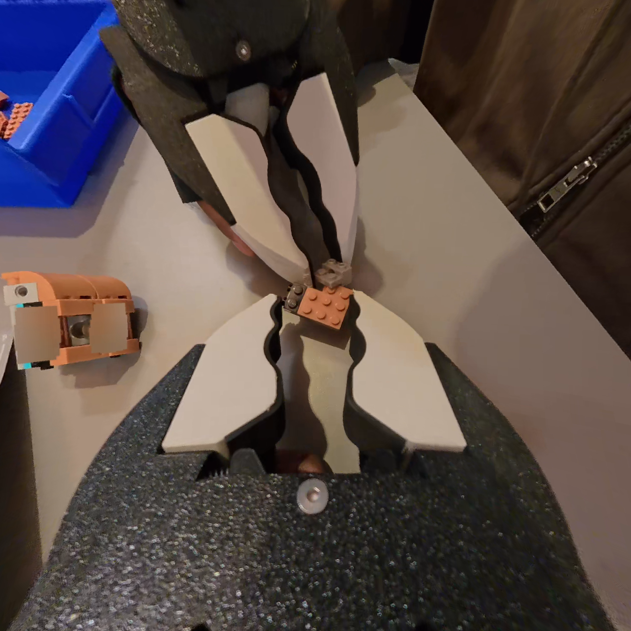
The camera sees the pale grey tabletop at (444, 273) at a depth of 17.9 cm.
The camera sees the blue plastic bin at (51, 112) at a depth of 17.6 cm.
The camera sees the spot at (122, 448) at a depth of 6.2 cm.
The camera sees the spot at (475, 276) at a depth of 17.8 cm.
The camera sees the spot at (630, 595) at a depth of 11.5 cm.
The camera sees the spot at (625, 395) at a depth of 14.6 cm.
